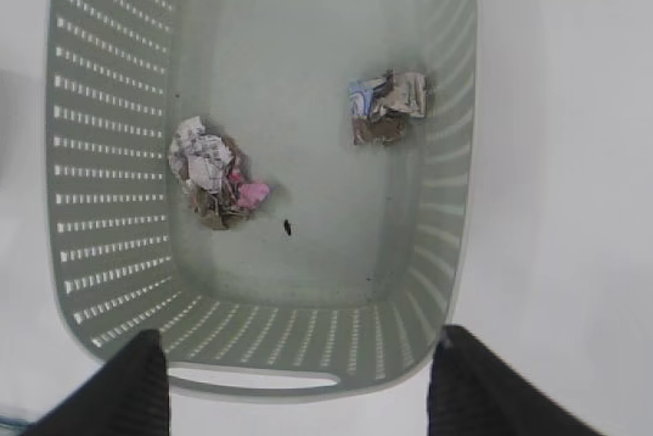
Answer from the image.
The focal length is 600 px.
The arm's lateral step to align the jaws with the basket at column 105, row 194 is 8 centimeters left.
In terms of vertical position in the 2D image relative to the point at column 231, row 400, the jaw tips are further up.
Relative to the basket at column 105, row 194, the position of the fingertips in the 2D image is lower.
